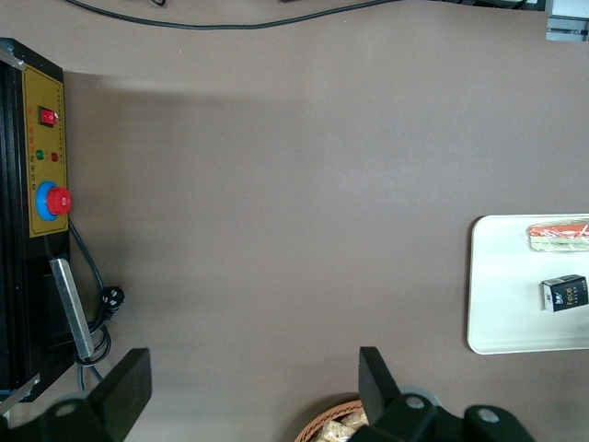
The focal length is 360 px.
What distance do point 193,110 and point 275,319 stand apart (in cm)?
37.2

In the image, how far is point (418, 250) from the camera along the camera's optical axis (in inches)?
24.93

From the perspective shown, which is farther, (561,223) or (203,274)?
(561,223)

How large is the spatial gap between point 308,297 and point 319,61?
0.395 meters

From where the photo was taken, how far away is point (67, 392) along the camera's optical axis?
59.6 centimetres

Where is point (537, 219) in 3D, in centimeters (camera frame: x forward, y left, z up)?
(64.4, -43.8, 1.1)

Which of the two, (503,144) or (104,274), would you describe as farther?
(503,144)

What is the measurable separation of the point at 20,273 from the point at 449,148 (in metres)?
0.660

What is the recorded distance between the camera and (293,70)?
57.4 cm

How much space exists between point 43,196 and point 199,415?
0.436m

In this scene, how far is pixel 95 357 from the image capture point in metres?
0.579

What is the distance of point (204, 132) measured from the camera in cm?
57.1

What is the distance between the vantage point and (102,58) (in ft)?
1.773

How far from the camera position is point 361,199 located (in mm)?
611

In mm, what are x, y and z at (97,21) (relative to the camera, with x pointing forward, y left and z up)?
(534, 301, 307)

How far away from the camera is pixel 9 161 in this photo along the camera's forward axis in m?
0.417

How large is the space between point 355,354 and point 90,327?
1.470 feet

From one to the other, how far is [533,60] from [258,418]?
0.798m

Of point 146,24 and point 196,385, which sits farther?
point 196,385

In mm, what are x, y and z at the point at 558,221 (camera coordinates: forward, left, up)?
(646, -476, 8)

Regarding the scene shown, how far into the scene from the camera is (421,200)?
623mm
